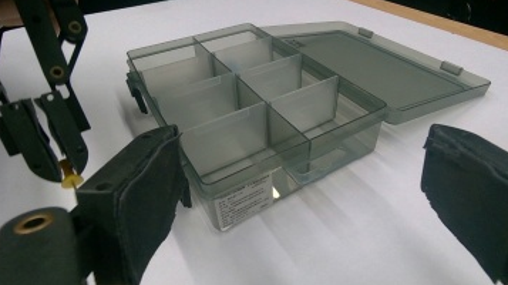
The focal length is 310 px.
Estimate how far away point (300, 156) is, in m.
0.175
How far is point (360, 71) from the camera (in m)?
0.316
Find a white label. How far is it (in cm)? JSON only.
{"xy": [248, 200], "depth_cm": 17.3}
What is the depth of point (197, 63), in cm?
27.2
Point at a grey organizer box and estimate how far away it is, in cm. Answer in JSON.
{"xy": [271, 103], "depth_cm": 21.1}
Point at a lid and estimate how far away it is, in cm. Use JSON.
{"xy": [420, 83], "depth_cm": 29.4}
